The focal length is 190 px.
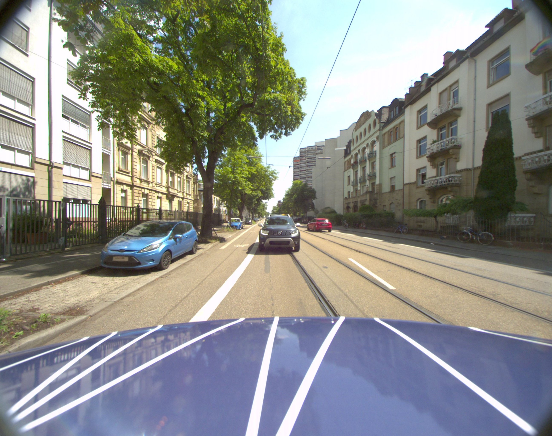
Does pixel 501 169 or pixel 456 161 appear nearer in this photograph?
pixel 501 169

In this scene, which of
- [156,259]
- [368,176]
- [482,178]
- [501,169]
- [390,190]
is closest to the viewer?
[156,259]

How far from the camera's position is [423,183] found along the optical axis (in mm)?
25072

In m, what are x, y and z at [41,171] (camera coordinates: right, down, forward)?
(-14.49, -2.98, 11.94)

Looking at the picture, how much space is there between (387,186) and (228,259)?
94.8ft

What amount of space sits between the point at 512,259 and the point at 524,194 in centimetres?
974

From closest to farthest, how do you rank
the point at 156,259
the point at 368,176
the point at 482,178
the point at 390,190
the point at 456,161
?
the point at 156,259 → the point at 482,178 → the point at 456,161 → the point at 390,190 → the point at 368,176

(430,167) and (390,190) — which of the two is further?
(390,190)

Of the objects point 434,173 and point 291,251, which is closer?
point 291,251

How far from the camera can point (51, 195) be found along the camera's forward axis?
12417 mm

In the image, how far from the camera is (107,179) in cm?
1695

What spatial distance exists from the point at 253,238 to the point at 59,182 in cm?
1353

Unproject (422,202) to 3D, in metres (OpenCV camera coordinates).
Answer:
(17.52, -2.11, 23.31)

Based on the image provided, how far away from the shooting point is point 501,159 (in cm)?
1061

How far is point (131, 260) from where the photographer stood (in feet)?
16.9

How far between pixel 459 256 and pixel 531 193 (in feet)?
33.7

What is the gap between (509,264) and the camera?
7.18 m

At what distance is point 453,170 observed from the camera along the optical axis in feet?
61.1

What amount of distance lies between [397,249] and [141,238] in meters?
11.4

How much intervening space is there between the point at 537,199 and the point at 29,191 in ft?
104

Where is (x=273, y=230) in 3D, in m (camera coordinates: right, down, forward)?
(-0.16, 0.46, 8.78)

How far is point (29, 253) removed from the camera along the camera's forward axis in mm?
7600

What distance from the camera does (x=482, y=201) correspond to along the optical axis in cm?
1120
